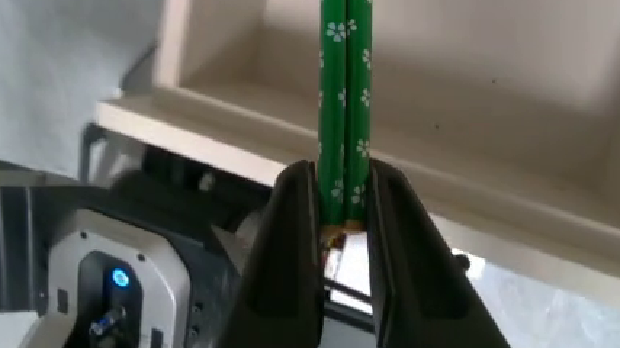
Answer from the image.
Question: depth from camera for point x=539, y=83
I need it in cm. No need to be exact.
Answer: 41 cm.

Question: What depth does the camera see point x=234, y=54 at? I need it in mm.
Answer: 422 mm.

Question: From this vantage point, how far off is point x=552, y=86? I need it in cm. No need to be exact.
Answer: 41 cm.

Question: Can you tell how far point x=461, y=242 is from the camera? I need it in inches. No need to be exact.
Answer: 11 in.

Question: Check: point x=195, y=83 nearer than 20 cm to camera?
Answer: No.

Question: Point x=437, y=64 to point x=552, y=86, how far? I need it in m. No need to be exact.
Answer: 0.10 m.

